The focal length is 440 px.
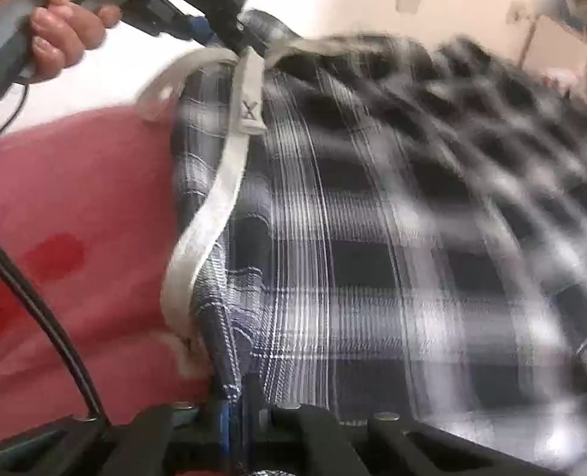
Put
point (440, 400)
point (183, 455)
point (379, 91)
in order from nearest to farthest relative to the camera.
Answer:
point (183, 455)
point (440, 400)
point (379, 91)

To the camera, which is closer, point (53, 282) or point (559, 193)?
point (53, 282)

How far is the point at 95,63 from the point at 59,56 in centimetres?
80.7

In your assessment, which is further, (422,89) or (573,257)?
(422,89)

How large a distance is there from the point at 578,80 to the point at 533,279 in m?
0.457

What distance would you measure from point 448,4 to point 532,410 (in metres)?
1.266

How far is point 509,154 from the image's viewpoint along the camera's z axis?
31.0 centimetres

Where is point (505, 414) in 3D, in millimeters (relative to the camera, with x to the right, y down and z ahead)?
(94, 73, 167)

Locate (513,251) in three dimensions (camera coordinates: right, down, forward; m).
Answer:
(0.127, 0.005, 0.234)

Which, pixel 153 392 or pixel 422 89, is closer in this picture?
pixel 153 392

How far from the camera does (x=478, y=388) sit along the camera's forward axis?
173 mm

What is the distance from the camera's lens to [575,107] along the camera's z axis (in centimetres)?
36.7

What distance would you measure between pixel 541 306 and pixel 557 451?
7.9 centimetres

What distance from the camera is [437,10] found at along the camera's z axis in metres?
1.127

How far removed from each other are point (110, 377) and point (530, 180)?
0.297 m

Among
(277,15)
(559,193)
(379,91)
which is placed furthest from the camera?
(277,15)

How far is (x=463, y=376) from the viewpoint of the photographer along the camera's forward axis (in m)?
0.175

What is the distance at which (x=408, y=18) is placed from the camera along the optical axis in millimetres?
1122

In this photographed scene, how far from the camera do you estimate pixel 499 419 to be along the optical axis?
16.5cm

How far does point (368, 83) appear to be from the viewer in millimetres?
357

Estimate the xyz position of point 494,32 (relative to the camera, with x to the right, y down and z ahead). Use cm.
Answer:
(67.7, -68.0, 125.2)

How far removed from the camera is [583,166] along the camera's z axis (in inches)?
12.37

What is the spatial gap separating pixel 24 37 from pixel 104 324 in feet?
0.522
